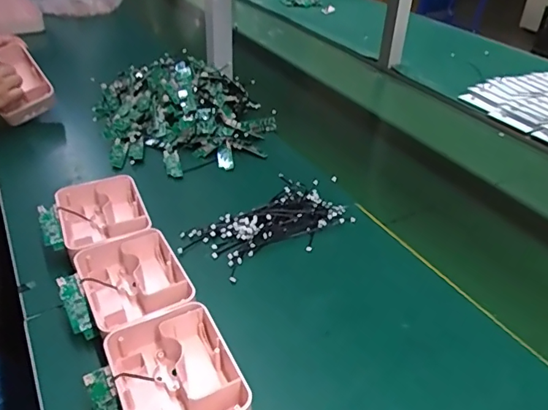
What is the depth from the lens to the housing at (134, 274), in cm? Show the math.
Opposite edges: (85, 295), (177, 259)
True size parallel to the image plane ≈ 10.9 cm
Size in the image = √((177 − 85)² + (295 − 259)²) = 99 px
Focal length ≈ 490 px
Depth = focal length × true size / size in the image = 490 × 10.9 / 99 = 53.9 cm
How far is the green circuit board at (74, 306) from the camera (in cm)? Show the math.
Opposite edges: (66, 276), (88, 340)
True size parallel to the image plane ≈ 7.0 cm
Size in the image = √((88 − 66)² + (340 − 276)²) = 68 px
Depth = focal length × true size / size in the image = 490 × 7.0 / 68 = 50.4 cm
